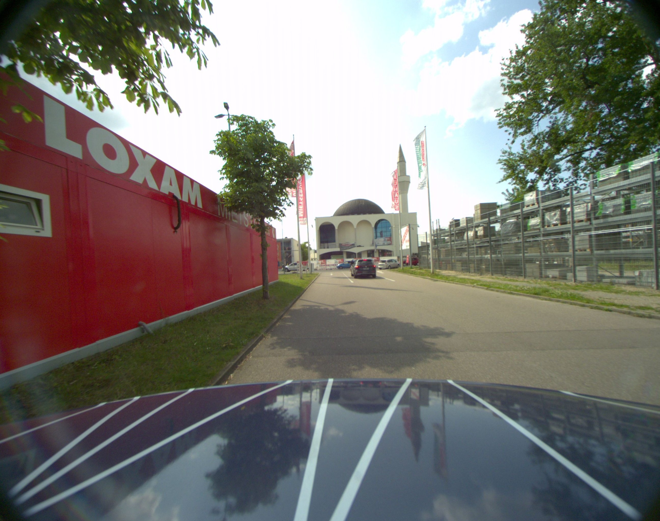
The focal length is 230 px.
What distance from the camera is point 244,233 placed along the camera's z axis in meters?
9.79

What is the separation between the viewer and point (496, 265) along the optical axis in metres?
14.6

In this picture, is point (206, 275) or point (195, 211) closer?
point (195, 211)

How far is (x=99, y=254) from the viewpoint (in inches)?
145

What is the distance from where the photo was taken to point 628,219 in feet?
26.4

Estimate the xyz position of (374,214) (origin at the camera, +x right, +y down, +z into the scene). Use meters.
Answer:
(9.82, -11.02, 52.72)

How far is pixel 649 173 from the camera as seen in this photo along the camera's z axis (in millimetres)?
7662

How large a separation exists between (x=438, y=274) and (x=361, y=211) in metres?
38.7

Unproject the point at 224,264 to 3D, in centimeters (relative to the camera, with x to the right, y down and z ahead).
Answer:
(-363, 6, 788)

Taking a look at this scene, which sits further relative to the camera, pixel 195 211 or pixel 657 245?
pixel 657 245

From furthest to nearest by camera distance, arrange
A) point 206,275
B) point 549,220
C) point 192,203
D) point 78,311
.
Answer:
point 549,220 → point 206,275 → point 192,203 → point 78,311

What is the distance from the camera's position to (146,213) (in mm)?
4677

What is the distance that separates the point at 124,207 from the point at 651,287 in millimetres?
15172

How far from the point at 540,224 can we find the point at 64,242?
671 inches

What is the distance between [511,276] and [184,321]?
52.5 feet

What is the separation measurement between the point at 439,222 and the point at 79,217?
2700cm

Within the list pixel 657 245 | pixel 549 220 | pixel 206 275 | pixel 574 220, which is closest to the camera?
pixel 206 275

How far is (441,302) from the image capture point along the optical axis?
8.19m

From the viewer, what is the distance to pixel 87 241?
3509mm

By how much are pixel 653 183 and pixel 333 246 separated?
52.2m

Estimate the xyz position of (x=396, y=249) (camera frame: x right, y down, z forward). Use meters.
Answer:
(14.93, -3.19, 53.25)

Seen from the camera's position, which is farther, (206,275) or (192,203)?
(206,275)

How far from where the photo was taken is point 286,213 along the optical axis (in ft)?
27.7
